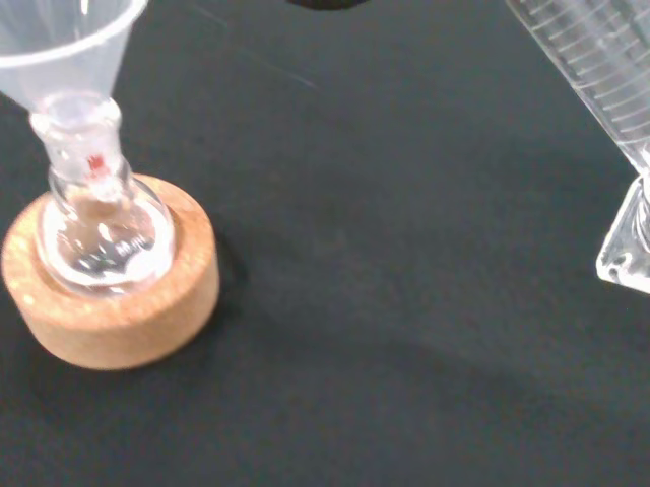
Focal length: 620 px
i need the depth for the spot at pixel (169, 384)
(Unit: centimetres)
24.4 centimetres

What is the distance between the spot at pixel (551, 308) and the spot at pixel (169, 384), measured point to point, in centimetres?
17.0 centimetres

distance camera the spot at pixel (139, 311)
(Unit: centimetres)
22.6 centimetres

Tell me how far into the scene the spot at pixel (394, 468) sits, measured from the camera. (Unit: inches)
9.1 inches

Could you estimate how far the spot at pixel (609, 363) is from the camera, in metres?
0.267 metres

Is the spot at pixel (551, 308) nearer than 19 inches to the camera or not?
yep

